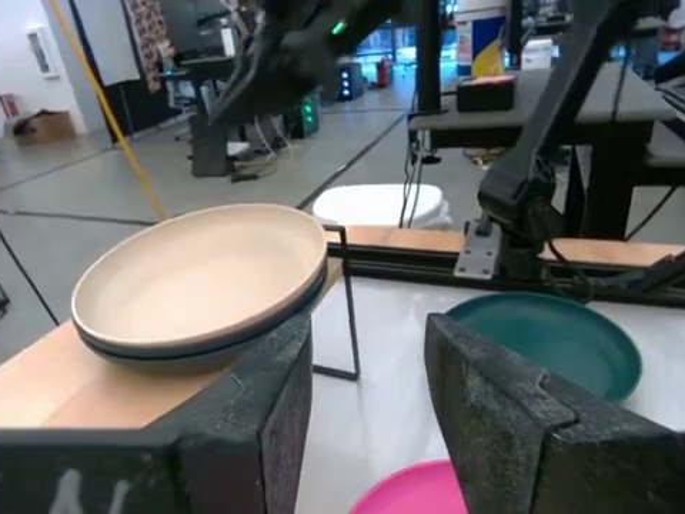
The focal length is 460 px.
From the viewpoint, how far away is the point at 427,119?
956mm

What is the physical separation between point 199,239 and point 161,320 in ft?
0.296

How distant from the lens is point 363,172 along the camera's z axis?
11.434 feet

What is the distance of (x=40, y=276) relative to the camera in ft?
8.842

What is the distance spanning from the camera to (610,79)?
1.048 metres

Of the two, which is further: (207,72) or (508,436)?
(207,72)

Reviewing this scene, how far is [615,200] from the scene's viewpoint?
0.874 metres

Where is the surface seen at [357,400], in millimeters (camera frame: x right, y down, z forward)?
(15, 149, 480)

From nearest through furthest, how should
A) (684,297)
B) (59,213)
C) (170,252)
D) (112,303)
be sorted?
(112,303)
(170,252)
(684,297)
(59,213)

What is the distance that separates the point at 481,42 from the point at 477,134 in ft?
0.865

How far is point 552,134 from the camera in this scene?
55.5 cm

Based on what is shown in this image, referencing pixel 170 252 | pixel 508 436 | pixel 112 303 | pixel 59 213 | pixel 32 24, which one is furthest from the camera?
pixel 32 24

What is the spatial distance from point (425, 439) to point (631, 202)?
692mm

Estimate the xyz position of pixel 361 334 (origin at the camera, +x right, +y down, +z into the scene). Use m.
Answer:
(0.023, 0.096, 0.573)

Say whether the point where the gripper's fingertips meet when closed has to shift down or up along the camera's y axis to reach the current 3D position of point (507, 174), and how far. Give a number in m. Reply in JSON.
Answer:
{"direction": "up", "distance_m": 0.122}

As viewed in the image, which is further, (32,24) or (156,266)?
(32,24)

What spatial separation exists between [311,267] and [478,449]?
0.866ft

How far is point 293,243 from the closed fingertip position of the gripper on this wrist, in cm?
26.9

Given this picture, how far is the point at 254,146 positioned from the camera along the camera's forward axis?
4137mm

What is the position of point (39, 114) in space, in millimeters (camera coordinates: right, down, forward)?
(-3860, -1807, 5704)

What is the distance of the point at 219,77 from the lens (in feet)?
12.653

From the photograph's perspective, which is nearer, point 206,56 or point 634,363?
point 634,363

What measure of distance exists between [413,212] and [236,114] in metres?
0.943

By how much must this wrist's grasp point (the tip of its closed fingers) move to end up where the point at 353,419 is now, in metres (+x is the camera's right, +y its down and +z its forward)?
(0.004, 0.141, 0.347)

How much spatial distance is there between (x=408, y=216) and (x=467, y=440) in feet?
4.035

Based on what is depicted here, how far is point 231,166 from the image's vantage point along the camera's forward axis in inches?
151.59

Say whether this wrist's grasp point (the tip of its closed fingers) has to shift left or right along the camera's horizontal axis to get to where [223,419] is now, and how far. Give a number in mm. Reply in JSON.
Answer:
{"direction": "left", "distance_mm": 22}
